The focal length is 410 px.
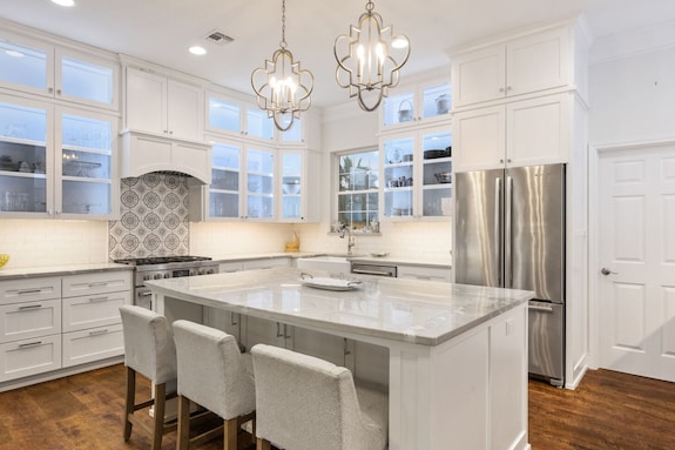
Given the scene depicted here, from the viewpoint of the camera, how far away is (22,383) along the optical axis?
3.41 metres

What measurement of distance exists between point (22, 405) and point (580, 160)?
4.91m

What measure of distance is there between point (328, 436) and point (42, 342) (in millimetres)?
3191

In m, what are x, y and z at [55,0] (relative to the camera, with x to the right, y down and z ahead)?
(-2.15, -1.71, 3.17)

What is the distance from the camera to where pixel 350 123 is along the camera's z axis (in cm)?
584

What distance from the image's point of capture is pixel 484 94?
3.86 metres

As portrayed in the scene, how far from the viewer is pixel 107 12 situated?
3364 mm

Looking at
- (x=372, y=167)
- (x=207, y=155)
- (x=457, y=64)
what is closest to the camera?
(x=457, y=64)

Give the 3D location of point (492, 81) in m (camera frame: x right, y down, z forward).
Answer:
(1.41, -1.31, 3.81)

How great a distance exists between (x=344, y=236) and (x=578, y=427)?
3.67 m

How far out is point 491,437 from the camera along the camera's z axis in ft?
6.43

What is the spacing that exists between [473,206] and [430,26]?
1633mm

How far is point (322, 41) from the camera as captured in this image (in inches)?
155

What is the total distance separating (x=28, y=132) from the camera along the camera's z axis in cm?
366

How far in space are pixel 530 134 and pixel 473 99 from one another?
641mm

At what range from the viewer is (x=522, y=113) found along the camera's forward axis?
3637 millimetres

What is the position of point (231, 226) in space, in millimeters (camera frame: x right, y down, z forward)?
(-1435, 18, 5615)

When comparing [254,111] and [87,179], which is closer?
[87,179]

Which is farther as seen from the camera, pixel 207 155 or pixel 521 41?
pixel 207 155

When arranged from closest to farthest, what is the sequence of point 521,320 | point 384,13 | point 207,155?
1. point 521,320
2. point 384,13
3. point 207,155

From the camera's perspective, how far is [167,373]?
224cm

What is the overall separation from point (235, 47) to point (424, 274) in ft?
9.73
